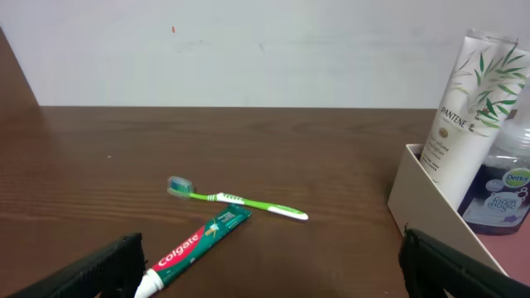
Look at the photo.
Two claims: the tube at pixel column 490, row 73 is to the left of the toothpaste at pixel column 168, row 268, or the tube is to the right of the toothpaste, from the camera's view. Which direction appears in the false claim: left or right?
left

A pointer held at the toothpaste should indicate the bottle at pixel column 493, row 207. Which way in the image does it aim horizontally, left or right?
right

